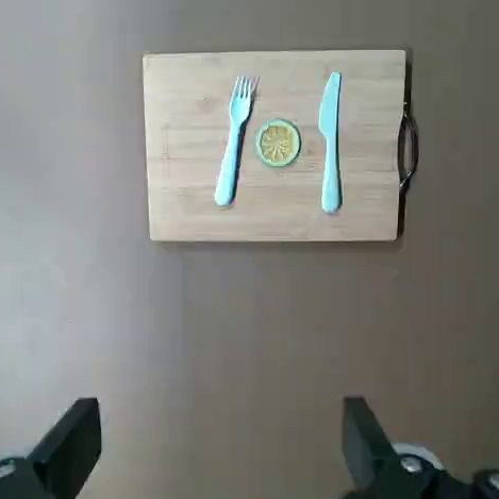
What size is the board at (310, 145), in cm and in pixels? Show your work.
Real span ≈ 35.6 cm
Edge pixels: (146, 145), (417, 145)
Span in the image = 417 − 146 = 271 px
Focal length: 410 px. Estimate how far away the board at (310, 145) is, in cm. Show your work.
Depth = focal length × real span / span in the image = 410 × 35.6 / 271 = 53.9 cm
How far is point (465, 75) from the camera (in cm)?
51.8
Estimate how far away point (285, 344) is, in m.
0.590
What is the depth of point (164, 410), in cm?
61.7
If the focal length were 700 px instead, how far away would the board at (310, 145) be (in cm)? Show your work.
Depth = focal length × real span / span in the image = 700 × 35.6 / 271 = 92.0 cm
